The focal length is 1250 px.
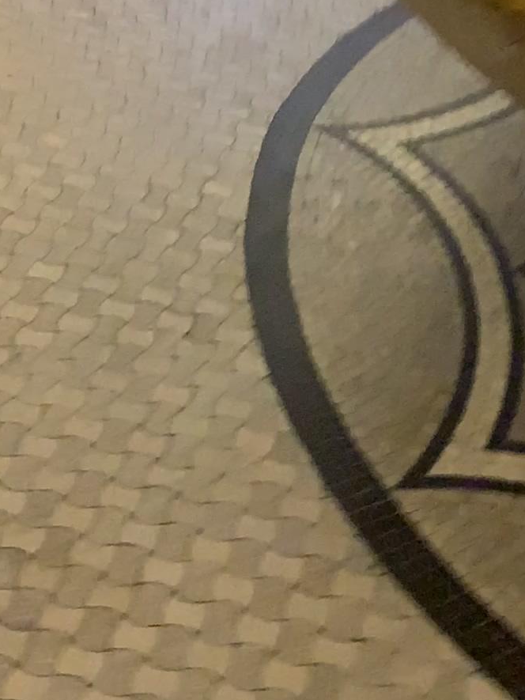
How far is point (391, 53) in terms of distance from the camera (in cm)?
203

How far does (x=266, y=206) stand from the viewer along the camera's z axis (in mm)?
1765

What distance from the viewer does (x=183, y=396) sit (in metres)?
1.52

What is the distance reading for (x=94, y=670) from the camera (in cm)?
127

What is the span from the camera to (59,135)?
188 cm

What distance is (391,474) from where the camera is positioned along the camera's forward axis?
1.43 metres

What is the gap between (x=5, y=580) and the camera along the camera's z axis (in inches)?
53.0

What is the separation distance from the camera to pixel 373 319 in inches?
63.3

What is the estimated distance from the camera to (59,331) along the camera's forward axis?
1.60 metres

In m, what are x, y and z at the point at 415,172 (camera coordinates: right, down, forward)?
(0.23, -0.26, 1.83)

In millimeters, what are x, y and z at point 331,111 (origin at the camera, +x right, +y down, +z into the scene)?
(108, -370, 1928)
